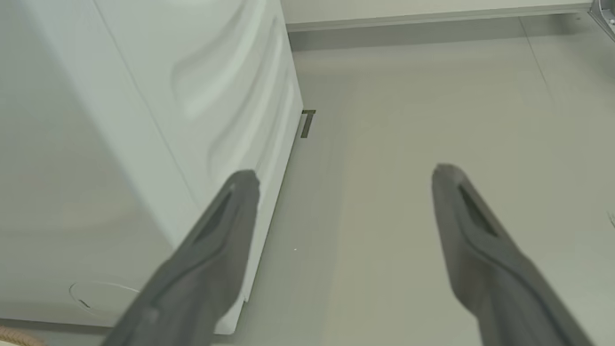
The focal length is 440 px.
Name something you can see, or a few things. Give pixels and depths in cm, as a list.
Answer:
- washing machine [44, 35]: 25.8 cm

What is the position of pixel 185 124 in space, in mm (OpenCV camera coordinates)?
(-111, -46, 410)

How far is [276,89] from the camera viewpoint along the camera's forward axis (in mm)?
668

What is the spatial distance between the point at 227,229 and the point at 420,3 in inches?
34.74

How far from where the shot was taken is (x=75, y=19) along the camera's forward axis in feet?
0.908

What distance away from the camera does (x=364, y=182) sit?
690 mm

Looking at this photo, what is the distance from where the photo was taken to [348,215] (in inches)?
25.69

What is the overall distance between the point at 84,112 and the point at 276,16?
42.6cm

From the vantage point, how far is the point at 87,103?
0.294 m

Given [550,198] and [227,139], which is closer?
[227,139]

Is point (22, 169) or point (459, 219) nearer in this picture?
point (459, 219)

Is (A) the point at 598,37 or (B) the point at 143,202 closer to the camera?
(B) the point at 143,202

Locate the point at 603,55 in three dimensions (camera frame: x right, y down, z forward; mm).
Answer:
(594, -232, 801)

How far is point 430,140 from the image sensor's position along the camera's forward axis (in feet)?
2.394

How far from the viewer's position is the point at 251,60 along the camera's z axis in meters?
0.559

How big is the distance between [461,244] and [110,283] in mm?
456

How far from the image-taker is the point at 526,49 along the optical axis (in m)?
0.859

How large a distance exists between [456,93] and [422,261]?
14.70 inches
